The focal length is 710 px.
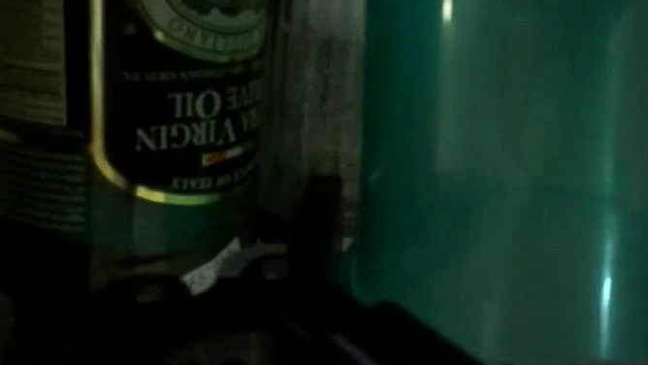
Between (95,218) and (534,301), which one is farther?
(95,218)

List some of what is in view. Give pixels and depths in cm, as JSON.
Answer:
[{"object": "olive oil bottle", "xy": [175, 25], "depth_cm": 15.3}, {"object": "teal container", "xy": [567, 64], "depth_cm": 13.1}]

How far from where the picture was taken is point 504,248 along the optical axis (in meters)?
0.143

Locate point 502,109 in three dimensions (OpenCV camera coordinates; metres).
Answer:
(0.035, -0.014, 0.137)

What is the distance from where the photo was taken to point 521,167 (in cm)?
13.9

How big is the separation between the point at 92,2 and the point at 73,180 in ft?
0.128

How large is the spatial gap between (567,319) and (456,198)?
0.033 m

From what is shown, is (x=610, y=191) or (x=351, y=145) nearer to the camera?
(x=610, y=191)

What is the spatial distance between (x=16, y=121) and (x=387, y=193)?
81 millimetres

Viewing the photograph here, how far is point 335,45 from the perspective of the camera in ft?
0.617

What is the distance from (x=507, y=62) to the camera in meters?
0.134

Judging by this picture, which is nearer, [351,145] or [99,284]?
[99,284]

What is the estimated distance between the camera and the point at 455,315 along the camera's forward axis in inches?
5.89

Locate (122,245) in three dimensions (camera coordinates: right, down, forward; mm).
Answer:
(-45, 14, 167)

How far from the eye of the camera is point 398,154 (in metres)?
0.149

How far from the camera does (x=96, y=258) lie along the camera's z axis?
0.554ft

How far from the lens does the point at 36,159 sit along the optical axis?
16.1 cm

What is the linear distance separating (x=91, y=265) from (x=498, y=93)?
10.0cm
